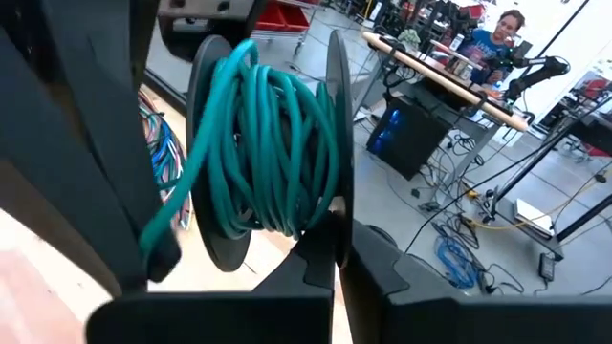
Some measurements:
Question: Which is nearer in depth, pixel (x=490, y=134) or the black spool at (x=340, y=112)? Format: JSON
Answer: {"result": "black spool at (x=340, y=112)"}

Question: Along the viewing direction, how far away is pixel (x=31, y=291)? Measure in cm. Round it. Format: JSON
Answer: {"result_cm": 24}

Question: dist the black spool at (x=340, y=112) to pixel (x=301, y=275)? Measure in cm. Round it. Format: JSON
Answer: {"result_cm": 5}

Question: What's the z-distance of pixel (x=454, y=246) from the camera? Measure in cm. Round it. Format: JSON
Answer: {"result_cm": 195}

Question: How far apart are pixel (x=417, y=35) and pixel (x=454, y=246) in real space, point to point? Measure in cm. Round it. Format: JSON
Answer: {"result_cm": 145}

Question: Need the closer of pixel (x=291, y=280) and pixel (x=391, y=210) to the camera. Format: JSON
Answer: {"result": "pixel (x=291, y=280)"}

